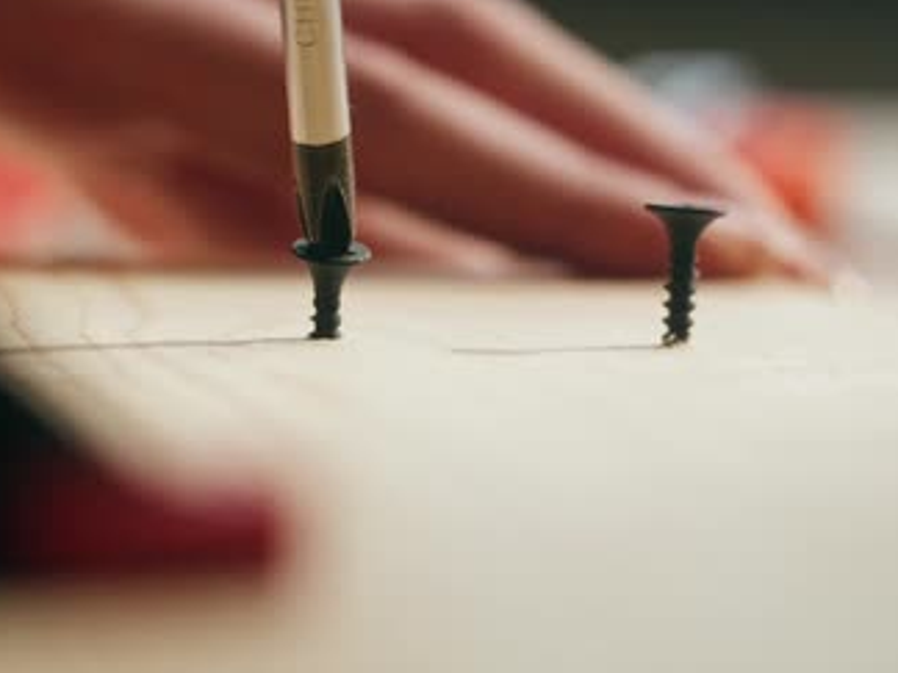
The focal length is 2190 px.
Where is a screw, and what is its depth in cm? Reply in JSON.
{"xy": [680, 264], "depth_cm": 22.1}
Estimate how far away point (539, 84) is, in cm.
28.4
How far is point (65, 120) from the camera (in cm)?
26.8
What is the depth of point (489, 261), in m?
0.26
